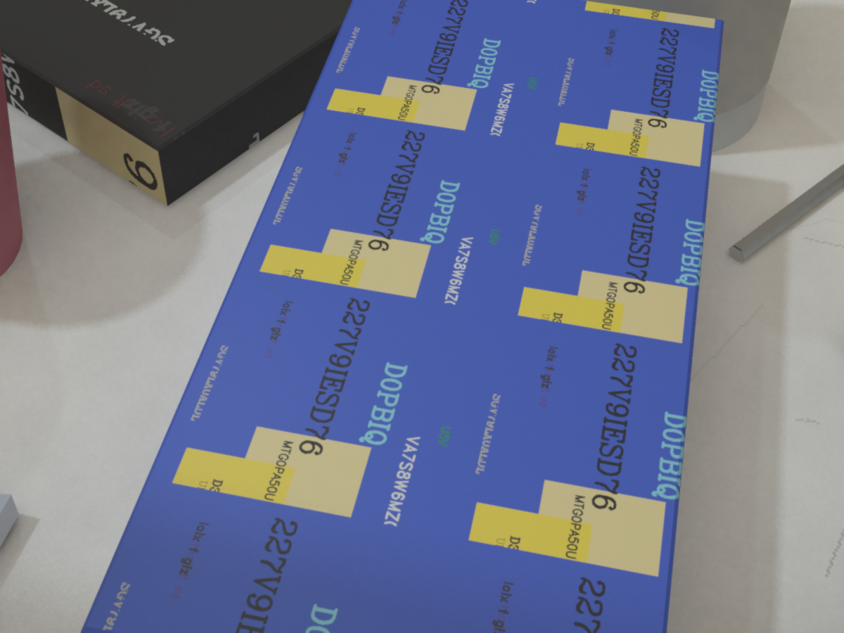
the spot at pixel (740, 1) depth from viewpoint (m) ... 0.344
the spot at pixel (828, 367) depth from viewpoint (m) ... 0.330
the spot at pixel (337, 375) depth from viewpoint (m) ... 0.248
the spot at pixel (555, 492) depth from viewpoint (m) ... 0.231
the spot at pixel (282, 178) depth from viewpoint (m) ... 0.285
